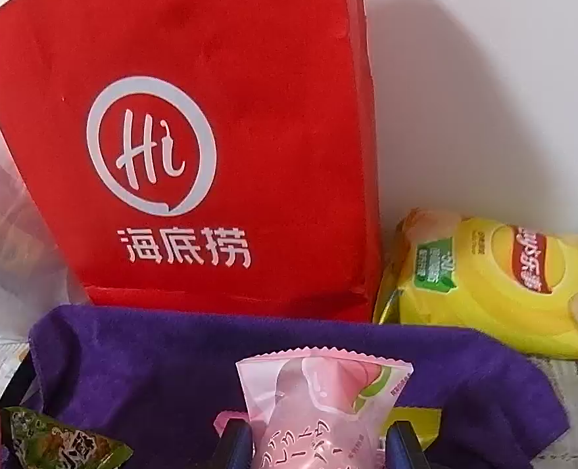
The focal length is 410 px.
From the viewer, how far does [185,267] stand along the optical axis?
0.252 metres

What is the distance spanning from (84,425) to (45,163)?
0.599 feet

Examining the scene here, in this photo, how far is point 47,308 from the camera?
0.309 metres

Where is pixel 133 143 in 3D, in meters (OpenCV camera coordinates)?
(-0.083, -0.053, 0.206)

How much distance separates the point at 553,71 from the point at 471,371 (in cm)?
23.2

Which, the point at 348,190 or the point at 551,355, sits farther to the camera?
the point at 551,355

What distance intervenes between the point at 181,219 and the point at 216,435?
0.132 metres

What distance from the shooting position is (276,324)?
248 mm

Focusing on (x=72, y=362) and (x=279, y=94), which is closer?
(x=279, y=94)

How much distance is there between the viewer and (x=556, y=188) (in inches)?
11.33

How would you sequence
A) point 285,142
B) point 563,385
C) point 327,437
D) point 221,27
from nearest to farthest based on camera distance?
point 327,437, point 221,27, point 285,142, point 563,385

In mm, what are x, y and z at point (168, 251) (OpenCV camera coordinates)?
(-76, 8, 248)

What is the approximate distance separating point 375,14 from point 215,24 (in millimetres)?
149

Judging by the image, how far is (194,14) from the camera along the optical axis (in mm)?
157

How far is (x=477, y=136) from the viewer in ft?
0.939

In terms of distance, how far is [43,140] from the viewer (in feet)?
0.711

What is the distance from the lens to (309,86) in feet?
0.545
